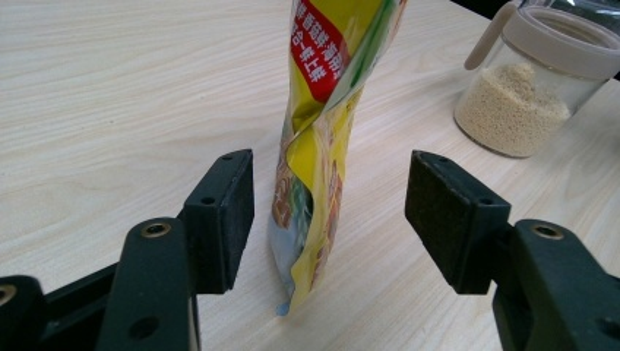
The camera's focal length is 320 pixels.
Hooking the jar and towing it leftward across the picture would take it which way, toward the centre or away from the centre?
toward the centre
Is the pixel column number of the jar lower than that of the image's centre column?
no
